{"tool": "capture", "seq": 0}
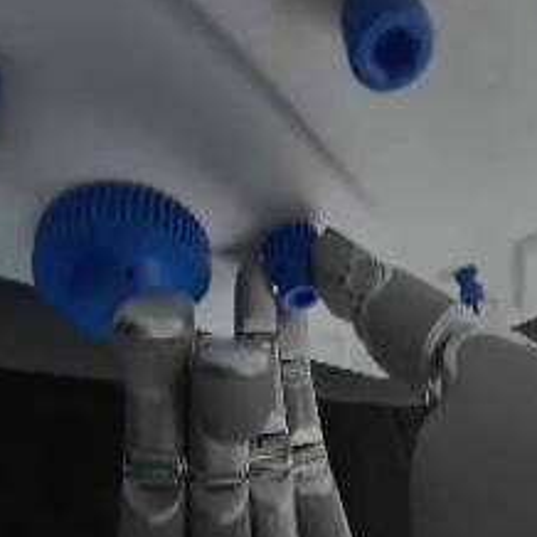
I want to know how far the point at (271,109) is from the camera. 8.4 centimeters
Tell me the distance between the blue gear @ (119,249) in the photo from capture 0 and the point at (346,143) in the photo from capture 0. 6.6 centimeters
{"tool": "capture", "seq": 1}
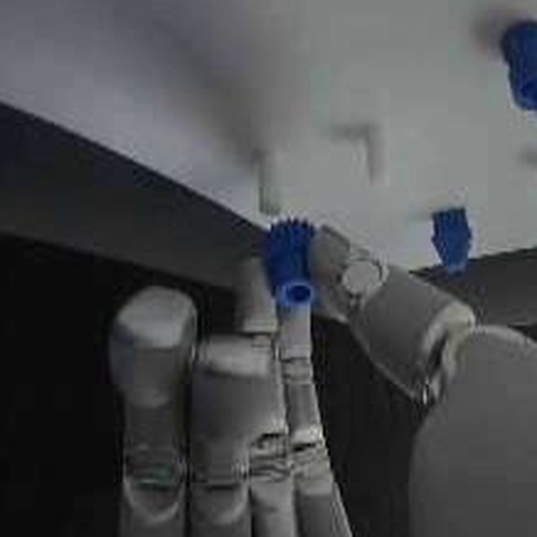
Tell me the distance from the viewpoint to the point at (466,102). 9.4 centimeters
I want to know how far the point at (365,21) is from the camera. 7.7 centimeters
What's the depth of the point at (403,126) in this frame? 11.1 centimeters
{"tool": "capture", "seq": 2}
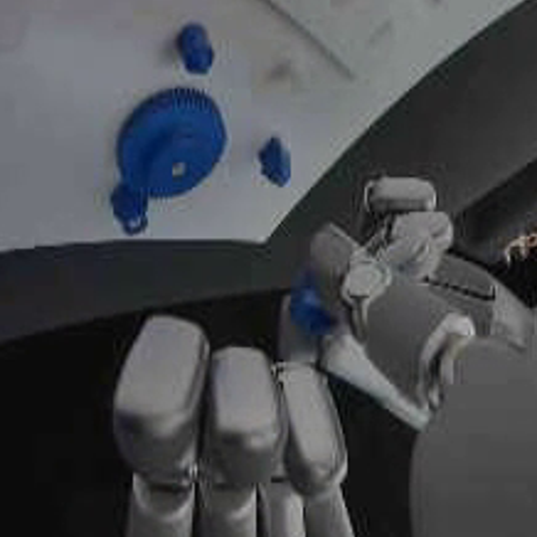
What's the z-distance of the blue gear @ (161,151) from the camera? 17.5 centimeters
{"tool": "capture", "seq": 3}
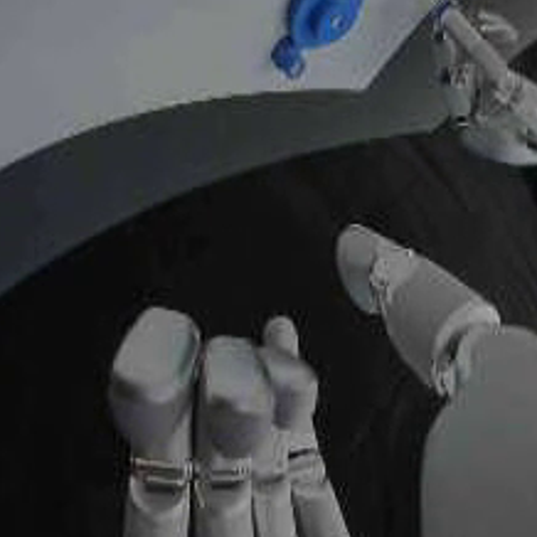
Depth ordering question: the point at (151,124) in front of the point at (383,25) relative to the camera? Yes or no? yes
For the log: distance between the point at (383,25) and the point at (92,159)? 25.7 centimeters
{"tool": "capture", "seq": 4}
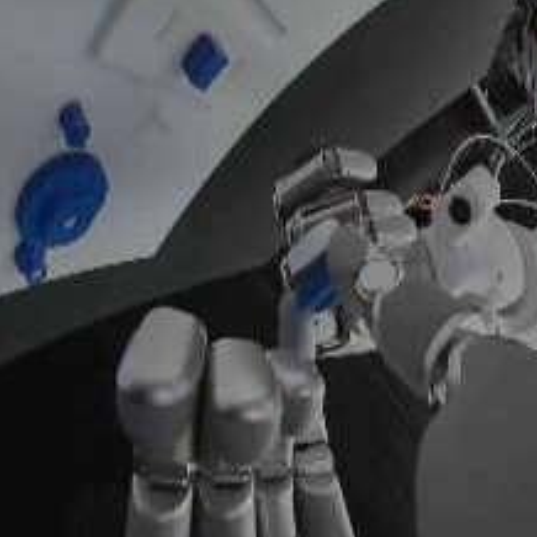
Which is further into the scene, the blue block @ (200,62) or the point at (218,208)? the point at (218,208)
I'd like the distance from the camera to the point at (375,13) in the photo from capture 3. 26.3 centimeters
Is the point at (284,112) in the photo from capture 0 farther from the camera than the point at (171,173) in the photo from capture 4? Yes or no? no
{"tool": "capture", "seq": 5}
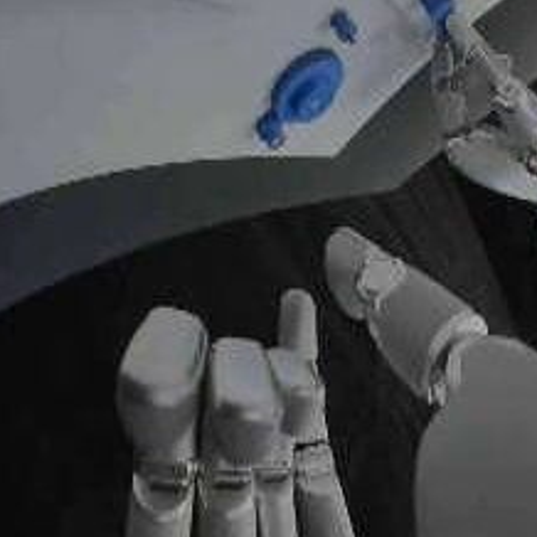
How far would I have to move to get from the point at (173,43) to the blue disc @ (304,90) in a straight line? 10.8 centimeters
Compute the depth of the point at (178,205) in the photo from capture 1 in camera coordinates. 17.2 centimeters
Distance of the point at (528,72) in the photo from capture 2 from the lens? 26.2 centimeters
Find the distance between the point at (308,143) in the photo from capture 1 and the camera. 12.4 centimeters
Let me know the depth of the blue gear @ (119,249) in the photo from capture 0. 9.6 centimeters
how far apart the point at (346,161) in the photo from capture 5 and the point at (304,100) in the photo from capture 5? 25.9 centimeters
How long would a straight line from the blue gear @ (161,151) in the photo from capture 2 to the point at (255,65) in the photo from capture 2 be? 6.1 centimeters
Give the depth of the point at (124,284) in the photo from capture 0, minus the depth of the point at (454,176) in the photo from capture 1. -3.4 centimeters
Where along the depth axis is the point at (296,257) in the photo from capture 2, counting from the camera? 45.5 centimeters
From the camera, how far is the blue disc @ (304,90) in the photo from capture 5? 24.6 centimeters
